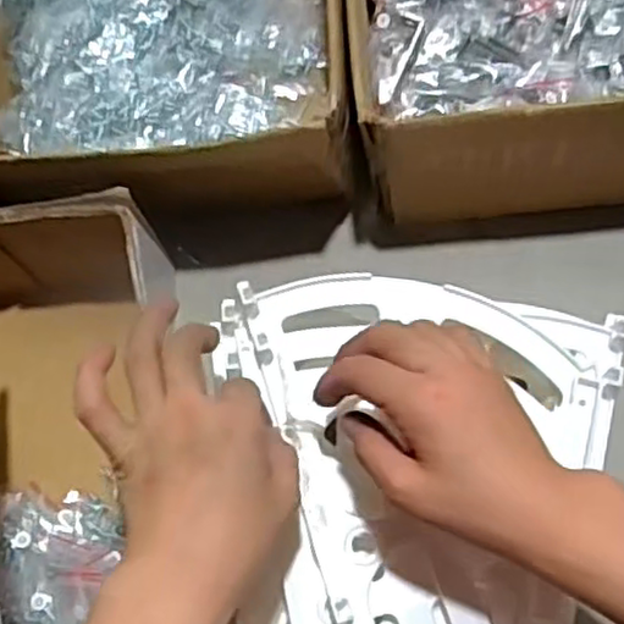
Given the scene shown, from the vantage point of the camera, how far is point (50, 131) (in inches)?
23.36

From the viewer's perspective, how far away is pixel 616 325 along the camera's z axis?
0.506 metres

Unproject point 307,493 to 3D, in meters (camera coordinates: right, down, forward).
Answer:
(-0.002, 0.104, 0.462)

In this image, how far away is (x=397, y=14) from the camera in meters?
0.624

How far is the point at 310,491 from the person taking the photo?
0.462m

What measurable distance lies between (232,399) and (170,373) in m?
0.034

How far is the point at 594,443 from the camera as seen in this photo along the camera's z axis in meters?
0.475

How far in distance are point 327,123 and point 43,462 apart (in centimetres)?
30.5

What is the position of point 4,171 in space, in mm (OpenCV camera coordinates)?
(-190, -85, 523)

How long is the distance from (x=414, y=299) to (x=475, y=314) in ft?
0.127

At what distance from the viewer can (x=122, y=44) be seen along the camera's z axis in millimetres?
610

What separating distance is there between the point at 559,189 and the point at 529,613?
0.905 ft

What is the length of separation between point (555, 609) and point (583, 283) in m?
0.242

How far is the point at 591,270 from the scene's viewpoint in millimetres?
582

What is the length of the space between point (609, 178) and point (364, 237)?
170 millimetres

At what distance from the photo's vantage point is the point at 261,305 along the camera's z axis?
51.3 centimetres

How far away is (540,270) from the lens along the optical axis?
0.588m

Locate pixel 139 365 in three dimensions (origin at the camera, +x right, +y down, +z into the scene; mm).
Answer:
(-84, 27, 405)
